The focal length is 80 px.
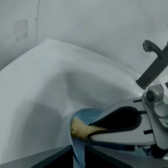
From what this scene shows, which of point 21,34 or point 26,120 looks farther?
point 21,34

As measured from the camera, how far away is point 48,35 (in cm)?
28.8

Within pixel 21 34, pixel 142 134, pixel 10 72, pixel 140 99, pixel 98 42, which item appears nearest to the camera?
pixel 142 134

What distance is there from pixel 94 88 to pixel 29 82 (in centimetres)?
16.4

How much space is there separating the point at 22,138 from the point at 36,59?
16.6 centimetres

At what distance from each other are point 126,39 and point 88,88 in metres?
0.21

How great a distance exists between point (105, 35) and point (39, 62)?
0.736 feet

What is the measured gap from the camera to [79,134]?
128 mm

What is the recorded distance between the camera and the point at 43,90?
0.14 m

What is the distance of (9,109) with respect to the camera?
80 mm

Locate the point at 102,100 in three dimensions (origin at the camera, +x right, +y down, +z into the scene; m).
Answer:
(0.056, 0.050, 0.255)

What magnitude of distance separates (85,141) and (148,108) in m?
0.12

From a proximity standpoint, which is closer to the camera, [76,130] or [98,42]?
[76,130]

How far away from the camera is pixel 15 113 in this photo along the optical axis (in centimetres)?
8.2

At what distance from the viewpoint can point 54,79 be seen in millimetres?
170

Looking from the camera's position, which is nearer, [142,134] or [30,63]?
[142,134]

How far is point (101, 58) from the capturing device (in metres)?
0.29

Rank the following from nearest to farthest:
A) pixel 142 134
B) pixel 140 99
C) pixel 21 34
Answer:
pixel 142 134 → pixel 140 99 → pixel 21 34

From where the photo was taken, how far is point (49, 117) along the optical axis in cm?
14.8

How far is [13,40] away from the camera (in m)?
0.19

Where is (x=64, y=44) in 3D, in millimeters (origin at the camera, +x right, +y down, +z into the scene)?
(-62, -133, 277)

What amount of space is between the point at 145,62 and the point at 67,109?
13.08 inches

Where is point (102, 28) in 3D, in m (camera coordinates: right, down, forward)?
(0.061, -0.182, 0.265)
